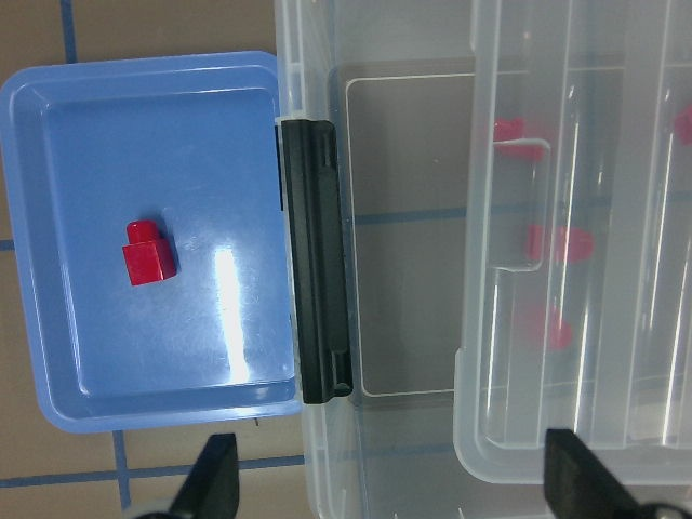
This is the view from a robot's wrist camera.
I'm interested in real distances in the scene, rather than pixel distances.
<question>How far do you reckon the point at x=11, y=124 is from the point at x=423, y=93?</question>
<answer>36.3 cm.</answer>
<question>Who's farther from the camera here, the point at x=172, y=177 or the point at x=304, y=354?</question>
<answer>The point at x=172, y=177.</answer>
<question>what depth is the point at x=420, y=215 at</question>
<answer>47.9 cm.</answer>
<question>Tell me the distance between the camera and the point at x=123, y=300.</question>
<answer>47.7 cm.</answer>
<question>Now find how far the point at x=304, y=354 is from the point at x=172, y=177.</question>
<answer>24.5 cm.</answer>
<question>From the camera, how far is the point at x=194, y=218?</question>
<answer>47.1 cm.</answer>
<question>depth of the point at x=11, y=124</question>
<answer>42.6 cm.</answer>
